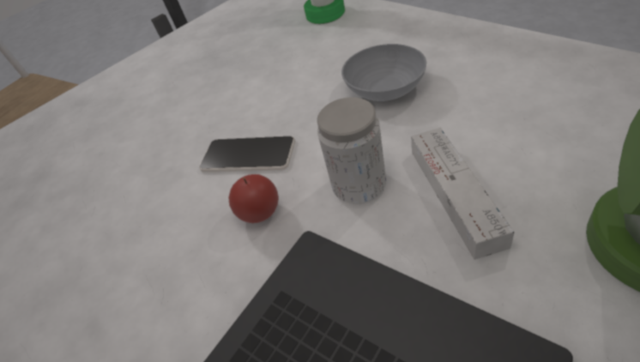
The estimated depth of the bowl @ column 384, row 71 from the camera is 0.754m.
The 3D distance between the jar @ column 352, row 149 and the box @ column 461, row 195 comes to 0.146m.
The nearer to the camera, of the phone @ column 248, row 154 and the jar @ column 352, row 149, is the jar.
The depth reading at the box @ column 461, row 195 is 0.498m.
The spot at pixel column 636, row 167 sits 0.369m from the camera.
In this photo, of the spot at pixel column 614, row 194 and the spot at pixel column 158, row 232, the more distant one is the spot at pixel column 158, row 232.
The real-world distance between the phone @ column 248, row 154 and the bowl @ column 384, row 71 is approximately 0.298m.
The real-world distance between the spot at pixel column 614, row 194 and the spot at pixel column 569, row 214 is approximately 0.052m.
